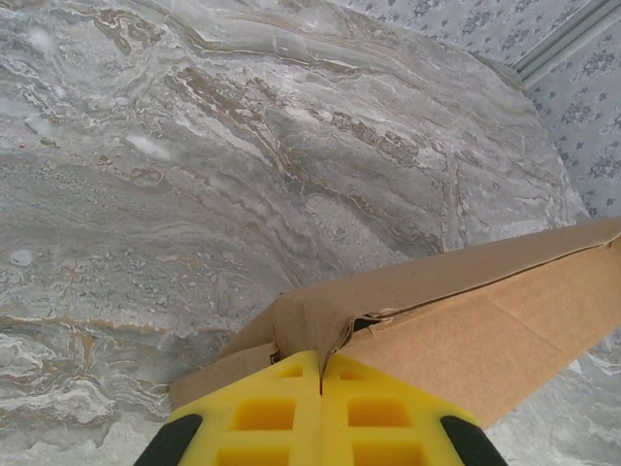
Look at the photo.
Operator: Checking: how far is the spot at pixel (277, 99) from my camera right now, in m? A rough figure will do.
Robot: 0.38 metres.
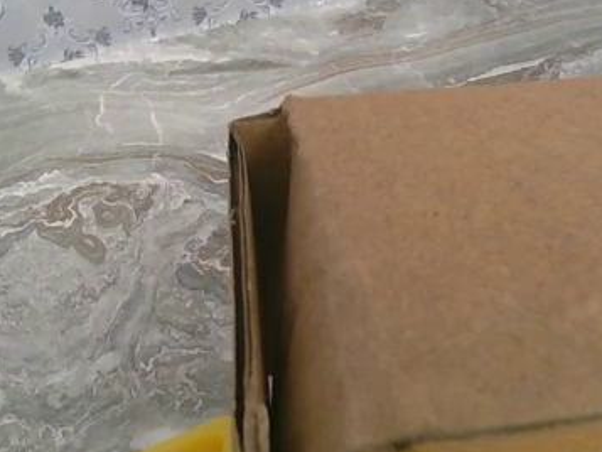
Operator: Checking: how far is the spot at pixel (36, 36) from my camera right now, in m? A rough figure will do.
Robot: 0.39 metres.
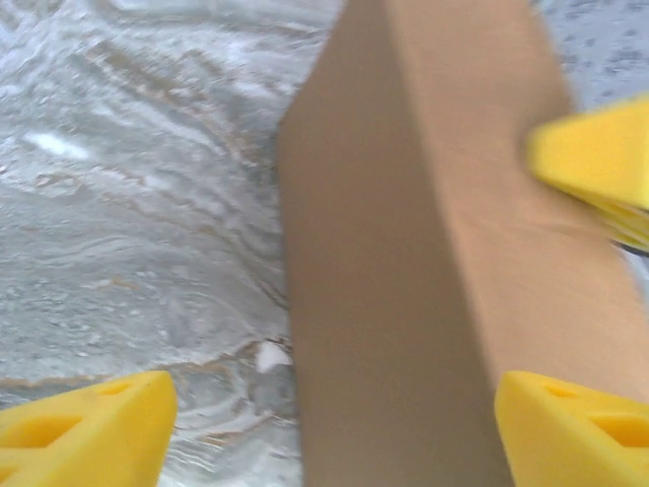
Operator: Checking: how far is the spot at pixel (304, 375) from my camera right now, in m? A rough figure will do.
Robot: 0.23 metres.
